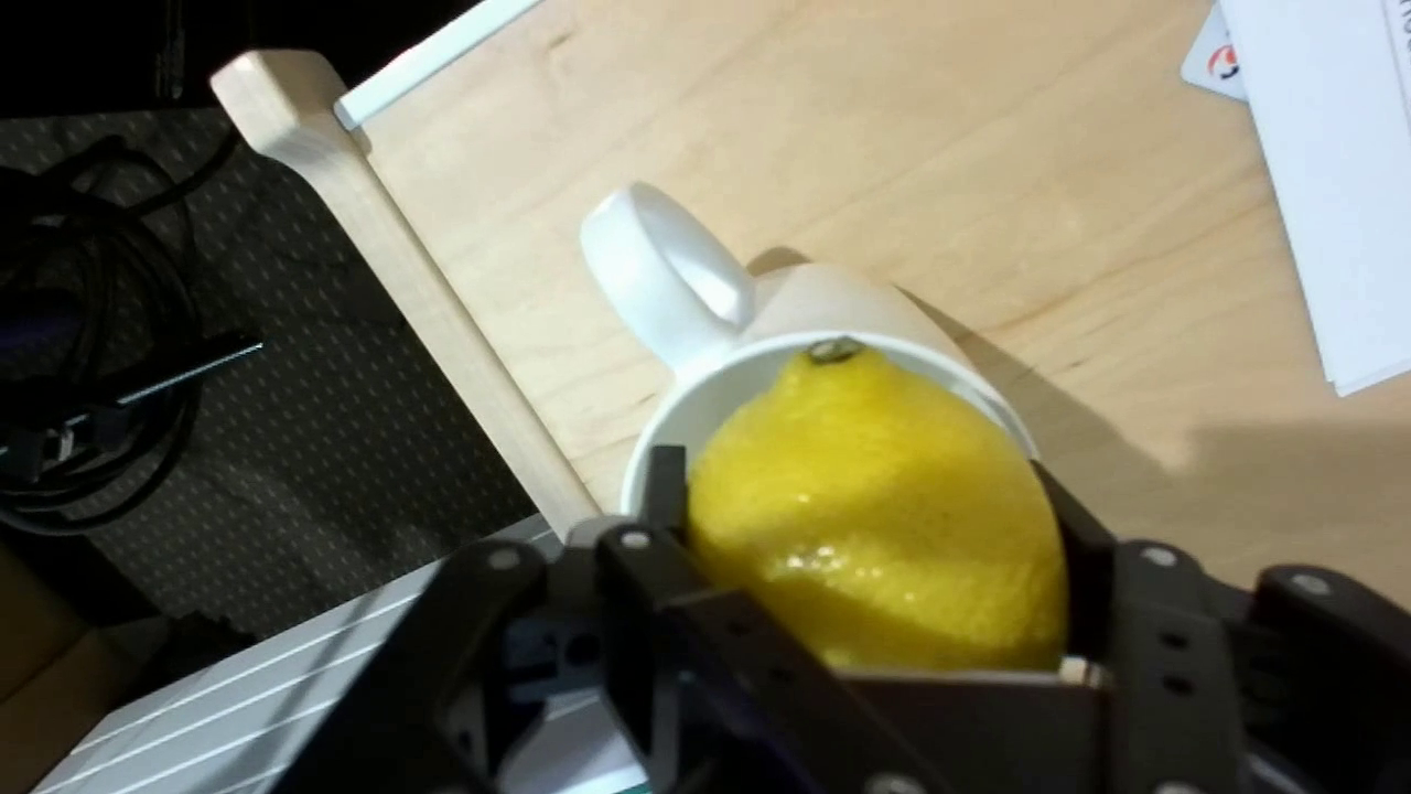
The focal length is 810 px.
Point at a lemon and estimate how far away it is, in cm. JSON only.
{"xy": [874, 516], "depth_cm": 12.5}
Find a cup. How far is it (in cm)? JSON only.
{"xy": [722, 321], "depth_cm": 18.2}
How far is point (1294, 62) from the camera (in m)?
0.226
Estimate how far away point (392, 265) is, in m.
0.270
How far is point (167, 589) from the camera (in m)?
1.254
